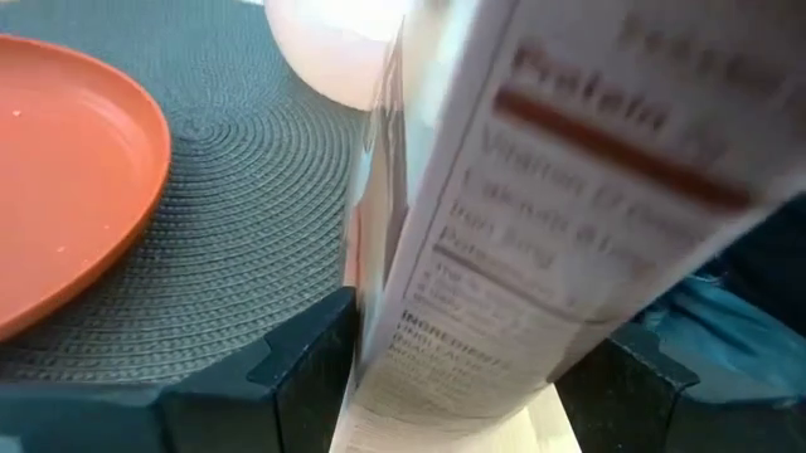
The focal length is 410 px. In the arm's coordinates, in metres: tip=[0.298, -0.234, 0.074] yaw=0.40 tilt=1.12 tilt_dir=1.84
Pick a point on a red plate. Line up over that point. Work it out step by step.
Red plate: at (85, 139)
Going straight down, the gripper lands at: (378, 414)
Gap right in the picture ≈ -0.172 m
Gap up in the picture ≈ 0.126 m
Picture right, in the arm's axes = (cos(yaw), sin(yaw)) = (cos(0.40), sin(0.40)) = (0.921, 0.389)
Picture up, in the arm's axes = (-sin(yaw), cos(yaw)) = (-0.389, 0.921)
Move = gap right × picture right + gap up × picture up = -0.172 × (0.921, 0.389) + 0.126 × (-0.389, 0.921) = (-0.207, 0.049) m
New position = tip + move = (0.298, -0.234) + (-0.207, 0.049) = (0.091, -0.185) m
Length of the move = √((-0.207)² + 0.049²) = 0.213 m
Lined up to begin with (within 0.02 m)? 0.213 ≥ 0.02, so no
